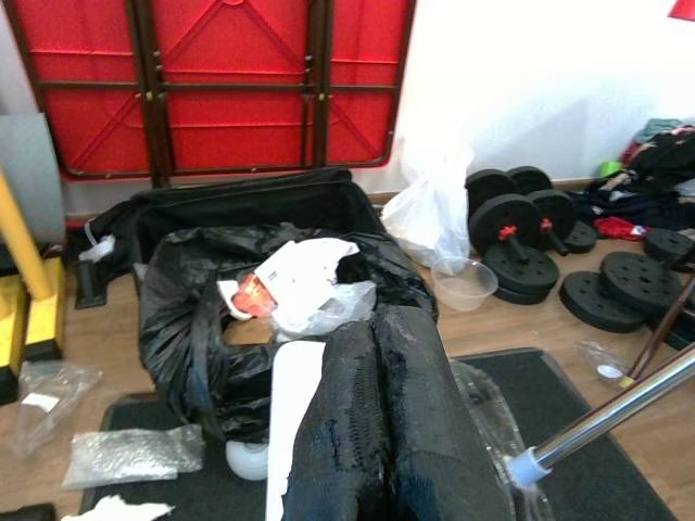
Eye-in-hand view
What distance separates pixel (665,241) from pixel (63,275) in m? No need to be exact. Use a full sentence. The segment joining pixel (665,241) and pixel (63,275) has a length of 1.77 metres.
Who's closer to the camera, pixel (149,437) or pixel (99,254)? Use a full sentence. Comparing pixel (149,437) and pixel (99,254), the smaller distance from the camera belongs to pixel (149,437).
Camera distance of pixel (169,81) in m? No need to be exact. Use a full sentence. The camera sees pixel (169,81) at a depth of 1.01 metres.
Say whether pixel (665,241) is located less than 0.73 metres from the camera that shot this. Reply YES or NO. NO
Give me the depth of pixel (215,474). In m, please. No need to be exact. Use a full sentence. Seen from the camera, pixel (215,474) lies at a depth of 0.74 metres.
